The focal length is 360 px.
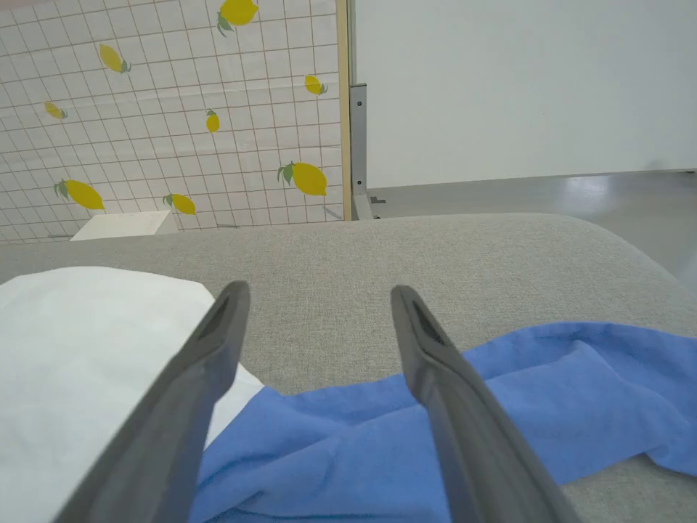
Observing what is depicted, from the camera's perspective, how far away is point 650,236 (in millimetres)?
974

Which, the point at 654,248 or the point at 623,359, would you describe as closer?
the point at 623,359

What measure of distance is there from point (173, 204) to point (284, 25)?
0.500m

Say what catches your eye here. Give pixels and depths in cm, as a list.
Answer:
- white wall (531,80): 92.5 cm
- lemon-patterned tiled panel (96,109): 73.3 cm

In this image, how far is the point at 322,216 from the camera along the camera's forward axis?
93.0 centimetres

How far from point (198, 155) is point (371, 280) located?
0.679 metres

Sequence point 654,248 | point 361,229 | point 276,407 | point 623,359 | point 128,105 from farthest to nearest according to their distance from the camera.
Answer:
point 654,248 → point 128,105 → point 361,229 → point 623,359 → point 276,407

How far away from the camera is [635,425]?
0.202 meters

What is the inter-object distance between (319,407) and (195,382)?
14.8cm

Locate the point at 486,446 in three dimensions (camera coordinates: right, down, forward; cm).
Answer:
(2.3, 3.2, 6.4)

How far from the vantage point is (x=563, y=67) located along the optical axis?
0.910 metres

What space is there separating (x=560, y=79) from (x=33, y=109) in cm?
125.5

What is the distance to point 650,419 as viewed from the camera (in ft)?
0.671

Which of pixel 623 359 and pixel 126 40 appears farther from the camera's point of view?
pixel 126 40

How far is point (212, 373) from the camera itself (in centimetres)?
7.5

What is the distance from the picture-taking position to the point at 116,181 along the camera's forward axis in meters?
0.840

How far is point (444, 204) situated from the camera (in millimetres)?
1142

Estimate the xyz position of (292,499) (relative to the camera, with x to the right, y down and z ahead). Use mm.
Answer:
(-25, 111, 163)
